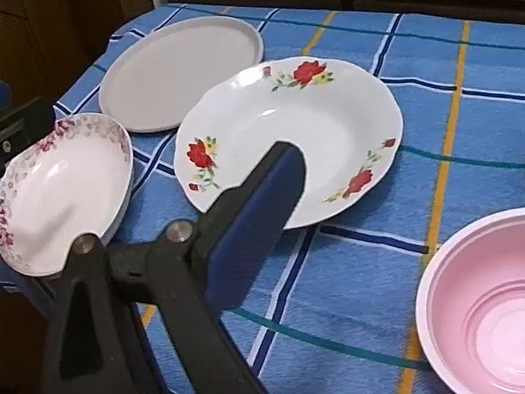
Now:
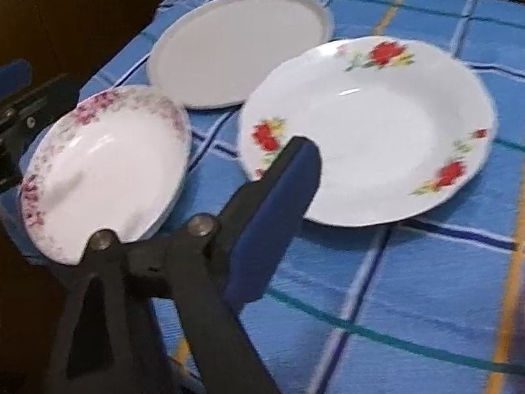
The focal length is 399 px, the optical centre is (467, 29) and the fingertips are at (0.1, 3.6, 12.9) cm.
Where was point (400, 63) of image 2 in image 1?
[321, 81]
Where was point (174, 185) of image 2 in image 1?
[119, 204]
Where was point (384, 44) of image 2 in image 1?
[307, 63]
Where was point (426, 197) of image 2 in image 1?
[335, 203]
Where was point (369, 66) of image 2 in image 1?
[293, 86]
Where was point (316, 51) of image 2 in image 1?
[244, 73]
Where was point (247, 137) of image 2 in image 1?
[182, 156]
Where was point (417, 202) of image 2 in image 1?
[327, 208]
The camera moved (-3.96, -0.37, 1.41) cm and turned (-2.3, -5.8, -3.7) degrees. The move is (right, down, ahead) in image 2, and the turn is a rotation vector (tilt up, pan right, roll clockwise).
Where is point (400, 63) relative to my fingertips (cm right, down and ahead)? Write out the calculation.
Same point in image 1: (321, 81)
Lens distortion: too large to triangulate
Depth by eye ~ 32.1 cm
Right of the camera = (x - centre x) * depth / focal length = (400 - 467) * 32.1 / 399 = -5.4 cm
Down from the camera = (y - centre y) * depth / focal length = (63 - 29) * 32.1 / 399 = 2.7 cm
From the fingertips = (right, down, depth) - fingertips = (-5.4, 2.7, 32.1) - (0.1, 3.6, 12.9) = (-5.5, -0.9, 19.2) cm
Is that point where the fingertips would close? no
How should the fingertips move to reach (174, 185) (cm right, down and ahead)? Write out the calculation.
Same point in image 1: (119, 204)
Lens distortion: too large to triangulate
Depth by eye ~ 20.2 cm
Right of the camera ~ -20.1 cm
Down from the camera ~ 10.7 cm
From the fingertips = (right, down, depth) - fingertips = (-20.1, 10.7, 20.2) - (0.1, 3.6, 12.9) = (-20.2, 7.1, 7.3) cm
Is that point where the fingertips would close? no
